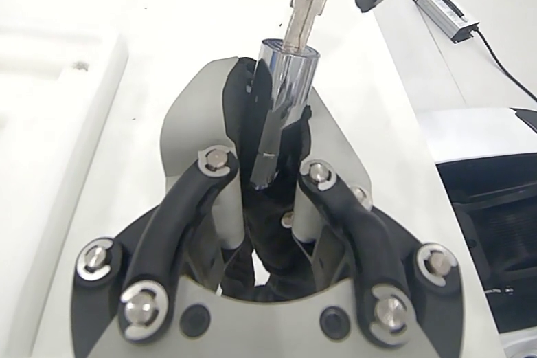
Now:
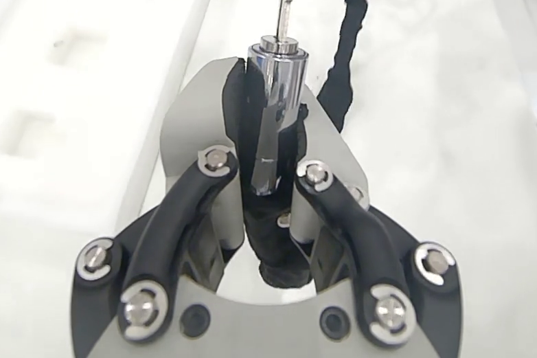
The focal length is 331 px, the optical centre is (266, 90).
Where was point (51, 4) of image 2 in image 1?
out of view
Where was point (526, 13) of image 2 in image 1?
[439, 54]
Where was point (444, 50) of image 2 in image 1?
[352, 111]
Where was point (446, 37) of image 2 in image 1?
[353, 98]
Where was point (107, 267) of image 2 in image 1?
on the gripper
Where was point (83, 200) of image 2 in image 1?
out of view
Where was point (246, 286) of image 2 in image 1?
out of view
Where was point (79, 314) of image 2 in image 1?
on the gripper
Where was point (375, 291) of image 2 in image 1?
on the gripper
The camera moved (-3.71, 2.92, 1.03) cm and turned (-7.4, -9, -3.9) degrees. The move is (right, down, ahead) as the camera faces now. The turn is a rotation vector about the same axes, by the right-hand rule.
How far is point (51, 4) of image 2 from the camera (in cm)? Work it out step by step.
In image 1: out of view, so can't triangulate
Depth by eye ≈ 34.6 cm
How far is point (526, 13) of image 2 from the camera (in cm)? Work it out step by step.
In image 1: (439, 54)
Lens distortion: too large to triangulate
Depth by eye ≈ 122.2 cm
